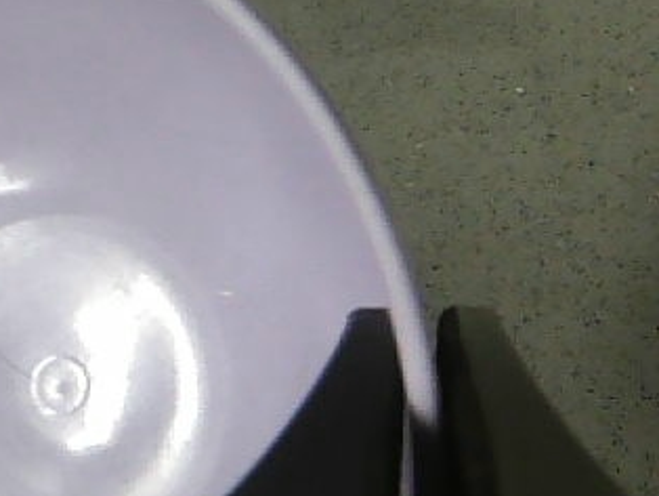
How far is pixel x=261, y=255 away from the lavender bowl at x=30, y=286? Answer in a sentence. Answer: The distance separating pixel x=261, y=255 and the lavender bowl at x=30, y=286 is roughly 1.6 inches.
the camera and pixel x=91, y=457 more than 10 inches apart? Answer: No.
Say which is nearer to the lens: pixel x=278, y=431 or pixel x=376, y=280. Answer in a sentence. Answer: Between pixel x=376, y=280 and pixel x=278, y=431, the nearer to the camera turns out to be pixel x=376, y=280.
